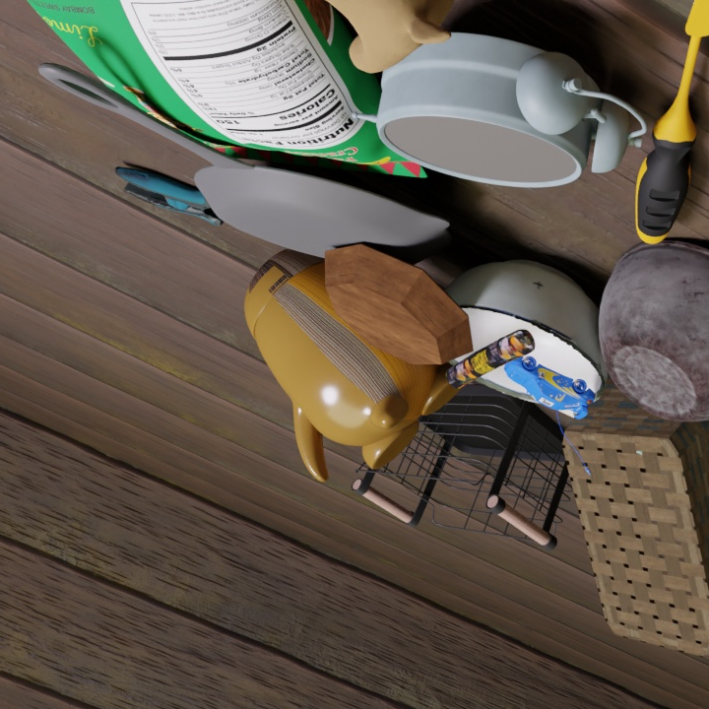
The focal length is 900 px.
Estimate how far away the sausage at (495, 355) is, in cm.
70.2
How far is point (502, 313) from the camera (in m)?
0.695
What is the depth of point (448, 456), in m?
0.983
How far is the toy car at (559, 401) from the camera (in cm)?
69.4
